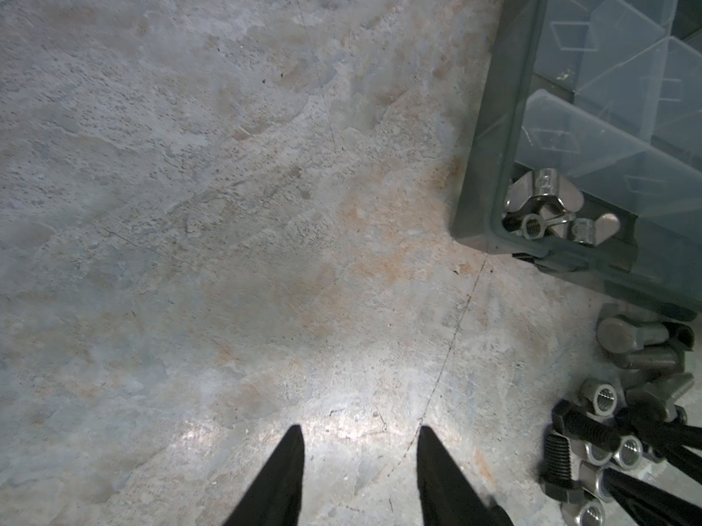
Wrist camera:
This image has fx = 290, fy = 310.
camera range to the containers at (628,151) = 157 millimetres
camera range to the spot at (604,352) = 215 millimetres
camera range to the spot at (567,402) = 204 millimetres
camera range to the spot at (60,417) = 147 millimetres
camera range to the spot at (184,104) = 163 millimetres
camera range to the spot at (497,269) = 198 millimetres
